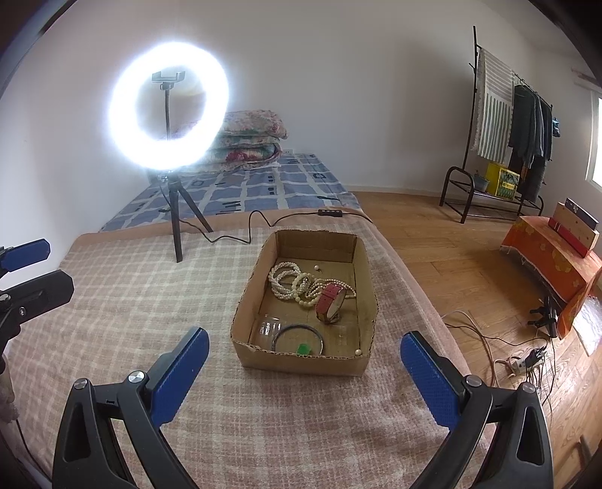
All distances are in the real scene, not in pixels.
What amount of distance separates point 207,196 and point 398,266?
722 mm

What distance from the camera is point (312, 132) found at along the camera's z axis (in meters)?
1.493

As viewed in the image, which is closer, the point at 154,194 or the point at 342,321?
the point at 342,321

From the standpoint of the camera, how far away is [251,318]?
0.319 m

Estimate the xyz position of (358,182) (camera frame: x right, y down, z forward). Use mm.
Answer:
(446, -636, 1768)

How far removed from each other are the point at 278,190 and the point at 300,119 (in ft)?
3.011

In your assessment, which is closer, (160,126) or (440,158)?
(160,126)

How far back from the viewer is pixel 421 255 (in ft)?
3.591

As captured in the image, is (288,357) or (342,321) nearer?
(288,357)

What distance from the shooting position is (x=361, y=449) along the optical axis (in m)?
0.189

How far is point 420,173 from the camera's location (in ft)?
5.719

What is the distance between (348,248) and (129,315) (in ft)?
1.438

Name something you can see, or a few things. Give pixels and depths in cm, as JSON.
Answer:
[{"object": "checked blanket", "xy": [132, 286], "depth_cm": 38.8}]

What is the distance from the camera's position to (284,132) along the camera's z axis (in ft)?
3.488

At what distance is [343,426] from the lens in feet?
0.700

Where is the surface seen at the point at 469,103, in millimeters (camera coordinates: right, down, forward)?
(1520, -1446, 1319)

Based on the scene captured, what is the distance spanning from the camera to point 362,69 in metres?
1.201

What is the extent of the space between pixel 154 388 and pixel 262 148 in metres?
1.231
